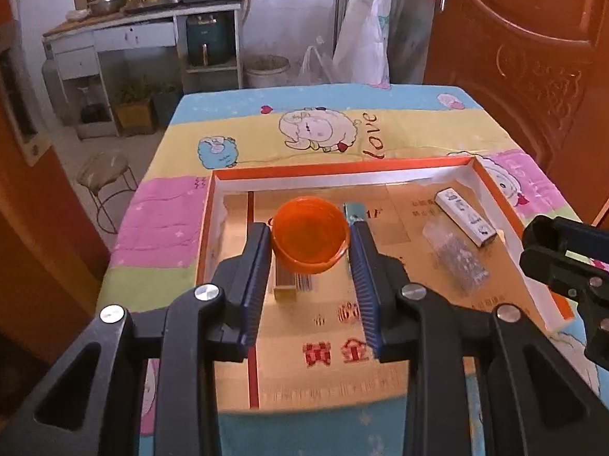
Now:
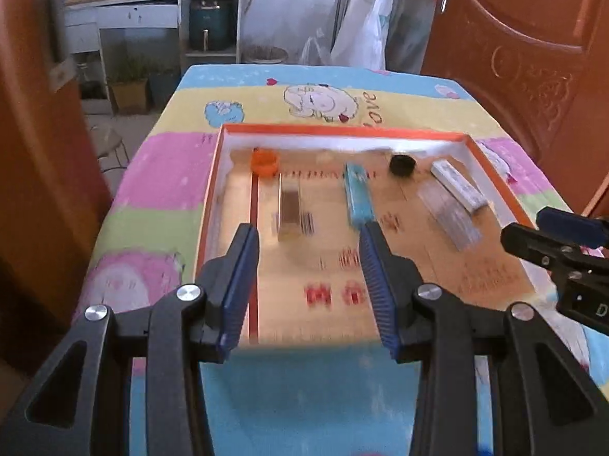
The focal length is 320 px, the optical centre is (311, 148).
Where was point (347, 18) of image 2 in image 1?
[347, 21]
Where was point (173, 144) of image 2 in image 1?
[166, 191]
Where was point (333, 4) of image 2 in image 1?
[332, 7]
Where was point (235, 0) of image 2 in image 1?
[231, 12]
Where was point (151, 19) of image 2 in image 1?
[148, 39]
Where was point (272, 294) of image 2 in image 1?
[271, 354]
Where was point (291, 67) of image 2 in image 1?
[286, 89]
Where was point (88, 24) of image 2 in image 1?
[86, 48]
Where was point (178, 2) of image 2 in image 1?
[174, 20]
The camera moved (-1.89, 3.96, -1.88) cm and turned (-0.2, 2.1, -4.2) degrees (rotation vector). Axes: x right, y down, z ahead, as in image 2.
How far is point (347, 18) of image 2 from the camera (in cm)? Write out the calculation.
Match in image 1: (347, 21)
Lens distortion: too large to triangulate
Estimated depth ~ 162.5 cm
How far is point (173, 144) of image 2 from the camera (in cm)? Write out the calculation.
Match in image 1: (166, 191)
Lens distortion: too large to triangulate
Estimated depth ~ 34.5 cm
